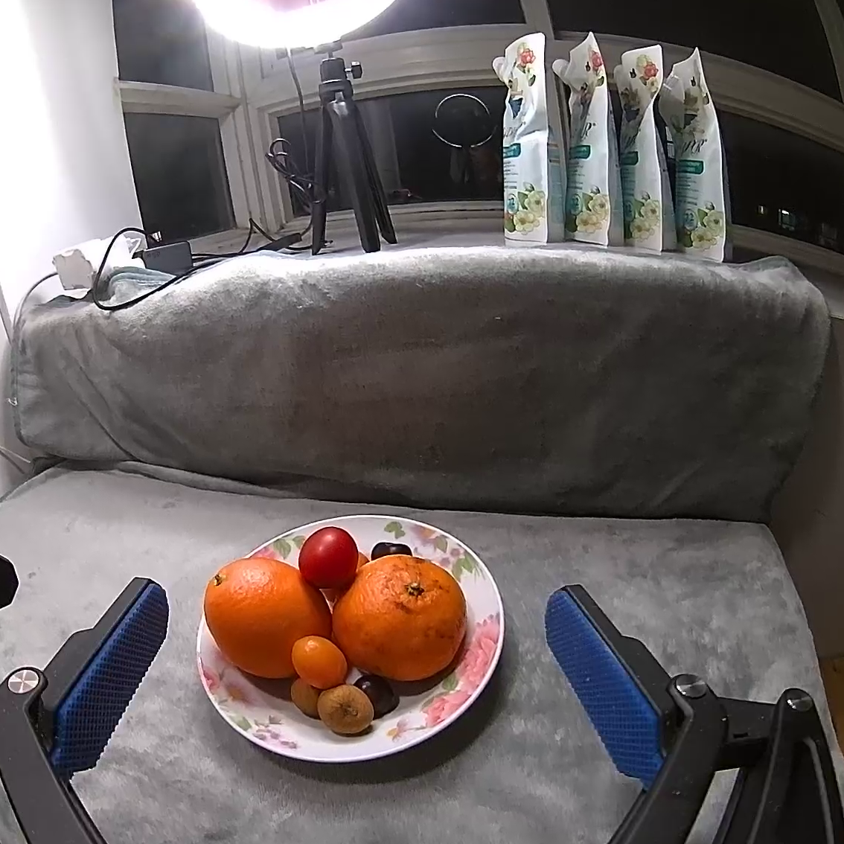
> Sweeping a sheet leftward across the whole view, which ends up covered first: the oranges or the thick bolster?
the thick bolster
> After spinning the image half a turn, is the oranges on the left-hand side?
no
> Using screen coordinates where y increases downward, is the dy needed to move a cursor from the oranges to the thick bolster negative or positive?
negative
